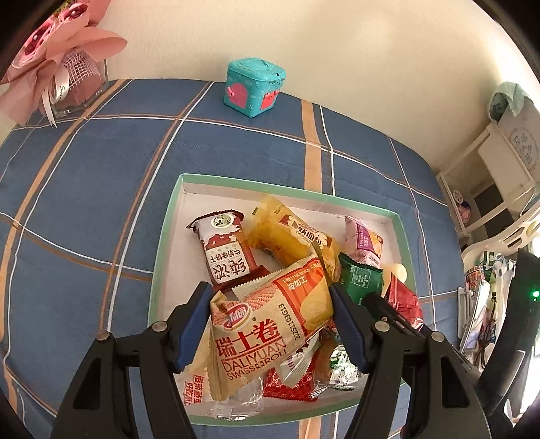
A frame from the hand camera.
Euclidean distance the swiss roll pack at <270, 323> to pixel <436, 263>: 0.377 metres
pixel <436, 263> camera range: 0.294 metres
3D dist pixel <144, 270> to pixel <218, 388>: 0.141 metres
